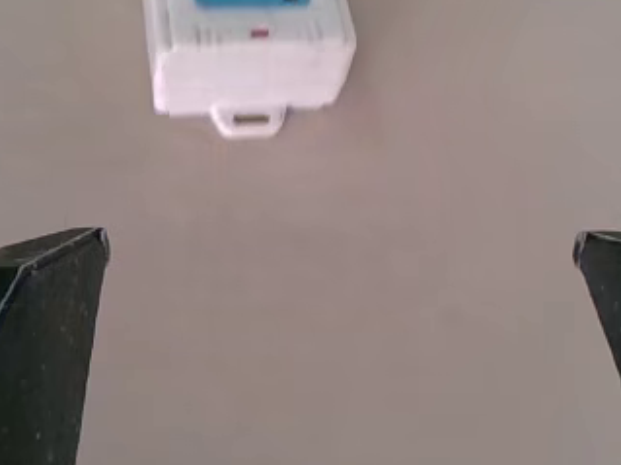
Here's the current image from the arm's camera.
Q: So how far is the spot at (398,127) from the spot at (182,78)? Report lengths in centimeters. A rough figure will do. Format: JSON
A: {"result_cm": 9}
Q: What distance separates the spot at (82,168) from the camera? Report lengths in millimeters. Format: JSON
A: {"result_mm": 234}
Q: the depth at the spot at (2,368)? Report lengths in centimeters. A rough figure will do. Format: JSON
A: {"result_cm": 7}
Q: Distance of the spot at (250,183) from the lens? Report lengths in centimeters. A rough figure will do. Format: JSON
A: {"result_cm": 24}
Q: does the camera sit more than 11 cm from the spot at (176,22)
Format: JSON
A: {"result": true}
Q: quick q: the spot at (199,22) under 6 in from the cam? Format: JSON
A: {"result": false}
